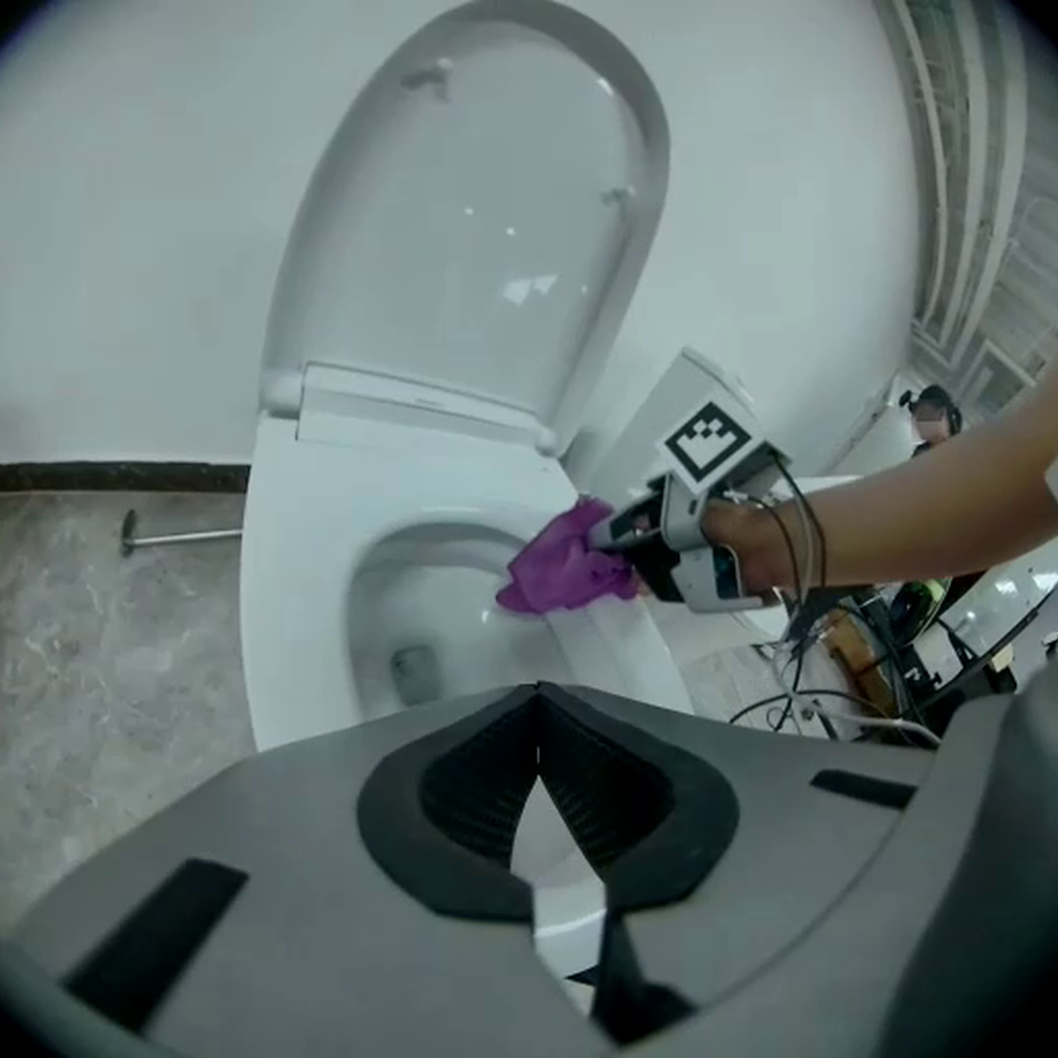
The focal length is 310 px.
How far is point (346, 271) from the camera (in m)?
0.236
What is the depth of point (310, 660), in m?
0.158
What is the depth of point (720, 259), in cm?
66.5
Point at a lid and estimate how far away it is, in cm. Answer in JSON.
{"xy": [455, 259], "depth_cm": 27.9}
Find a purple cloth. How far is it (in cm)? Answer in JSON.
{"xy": [554, 571], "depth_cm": 32.3}
